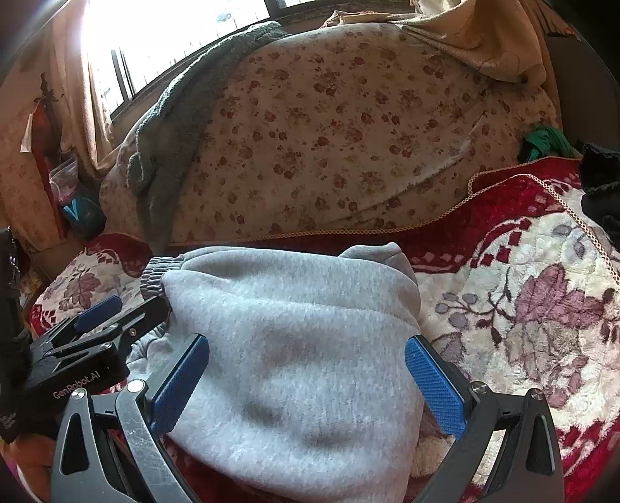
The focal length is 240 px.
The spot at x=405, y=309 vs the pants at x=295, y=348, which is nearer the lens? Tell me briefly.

Looks like the pants at x=295, y=348.

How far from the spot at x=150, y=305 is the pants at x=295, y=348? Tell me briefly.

They're about 9.9 cm apart.

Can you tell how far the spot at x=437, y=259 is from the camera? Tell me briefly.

It's 36.1 cm away.

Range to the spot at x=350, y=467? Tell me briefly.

Maybe 9.3 cm.

